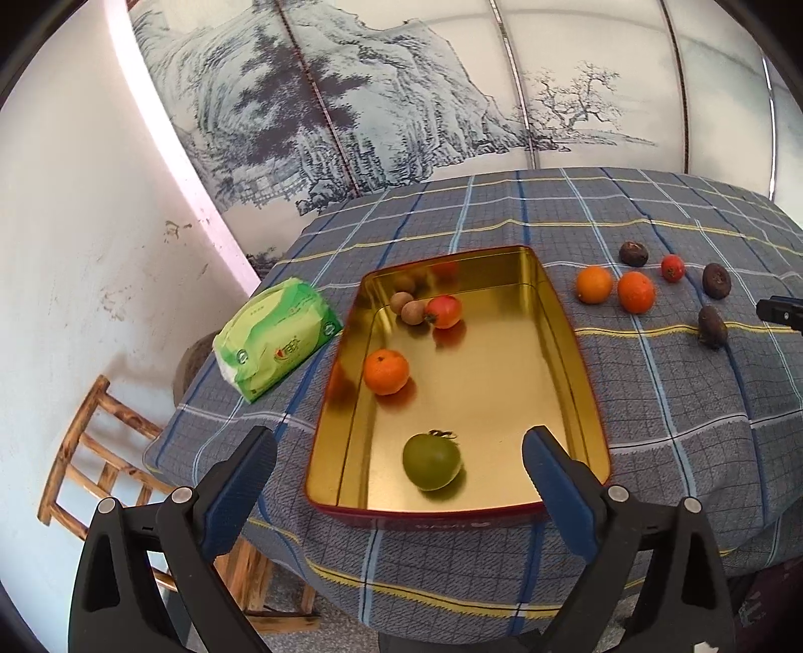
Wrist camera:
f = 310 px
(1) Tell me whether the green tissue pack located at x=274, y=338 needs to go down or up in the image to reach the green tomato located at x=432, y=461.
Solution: down
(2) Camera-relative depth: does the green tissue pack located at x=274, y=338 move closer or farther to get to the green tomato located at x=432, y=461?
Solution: closer
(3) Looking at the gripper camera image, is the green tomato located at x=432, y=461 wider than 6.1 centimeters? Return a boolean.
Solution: False
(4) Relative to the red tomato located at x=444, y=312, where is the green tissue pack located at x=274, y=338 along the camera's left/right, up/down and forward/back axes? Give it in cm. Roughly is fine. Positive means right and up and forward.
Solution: -17, -2, 1
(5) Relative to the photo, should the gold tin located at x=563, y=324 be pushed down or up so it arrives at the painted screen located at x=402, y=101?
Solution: up
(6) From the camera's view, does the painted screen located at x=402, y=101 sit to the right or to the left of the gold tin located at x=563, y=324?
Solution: left
